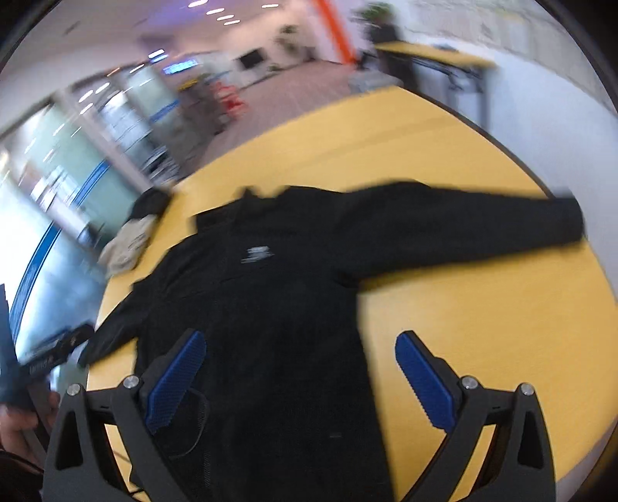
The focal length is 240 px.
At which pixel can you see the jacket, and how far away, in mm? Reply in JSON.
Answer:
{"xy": [278, 309], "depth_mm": 344}

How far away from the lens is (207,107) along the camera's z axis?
376.8 centimetres

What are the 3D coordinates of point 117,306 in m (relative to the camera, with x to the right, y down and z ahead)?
(-0.570, 0.139, 0.567)

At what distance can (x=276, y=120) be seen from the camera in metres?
3.136

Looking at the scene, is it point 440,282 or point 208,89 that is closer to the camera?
point 440,282

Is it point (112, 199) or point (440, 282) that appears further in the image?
point (112, 199)

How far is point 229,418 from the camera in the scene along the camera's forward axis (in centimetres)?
26.8

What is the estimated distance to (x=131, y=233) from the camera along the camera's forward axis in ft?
2.400

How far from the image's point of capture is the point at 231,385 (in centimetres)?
29.8

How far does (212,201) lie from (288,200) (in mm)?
319

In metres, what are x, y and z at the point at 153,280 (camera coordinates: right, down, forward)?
(-0.390, 0.048, 0.542)

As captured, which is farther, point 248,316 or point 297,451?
point 248,316

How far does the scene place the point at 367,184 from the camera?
0.438 meters

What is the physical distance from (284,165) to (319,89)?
3939 mm

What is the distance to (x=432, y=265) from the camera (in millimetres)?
285

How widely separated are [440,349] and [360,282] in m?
0.143

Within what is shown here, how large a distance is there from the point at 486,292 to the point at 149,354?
60.4 centimetres

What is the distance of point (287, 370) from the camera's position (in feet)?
0.929
